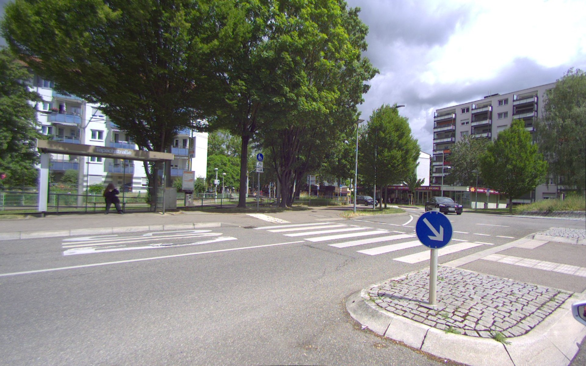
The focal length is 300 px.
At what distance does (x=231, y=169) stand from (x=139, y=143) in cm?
3885

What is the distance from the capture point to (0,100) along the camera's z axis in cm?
1852

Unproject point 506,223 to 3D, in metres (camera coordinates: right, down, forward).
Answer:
(9.59, 1.67, 13.64)

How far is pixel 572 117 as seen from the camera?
1488 inches

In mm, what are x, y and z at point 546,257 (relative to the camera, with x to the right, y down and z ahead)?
(5369, 1492, 6432)

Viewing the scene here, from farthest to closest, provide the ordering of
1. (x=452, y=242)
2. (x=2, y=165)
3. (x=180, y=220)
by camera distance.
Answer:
1. (x=2, y=165)
2. (x=180, y=220)
3. (x=452, y=242)

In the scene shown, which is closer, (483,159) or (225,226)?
(225,226)

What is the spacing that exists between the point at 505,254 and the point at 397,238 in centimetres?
280

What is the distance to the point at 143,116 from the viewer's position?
12.4 m

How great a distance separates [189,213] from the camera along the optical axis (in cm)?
1248

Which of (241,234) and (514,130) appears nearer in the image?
(241,234)

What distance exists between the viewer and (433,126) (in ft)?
254

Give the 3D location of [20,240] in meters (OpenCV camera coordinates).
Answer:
(-6.54, 1.26, 7.16)

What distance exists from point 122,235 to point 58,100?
1516 inches

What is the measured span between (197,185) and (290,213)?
1129 inches

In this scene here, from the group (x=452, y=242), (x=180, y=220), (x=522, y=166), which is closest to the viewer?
(x=452, y=242)

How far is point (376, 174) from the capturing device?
68.9 feet

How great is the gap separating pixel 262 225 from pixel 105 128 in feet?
118

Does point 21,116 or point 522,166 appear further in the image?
point 522,166

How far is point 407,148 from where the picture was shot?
19908 mm

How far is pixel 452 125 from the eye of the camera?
2922 inches

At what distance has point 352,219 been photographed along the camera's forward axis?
47.5 ft

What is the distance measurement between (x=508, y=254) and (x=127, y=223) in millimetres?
10282
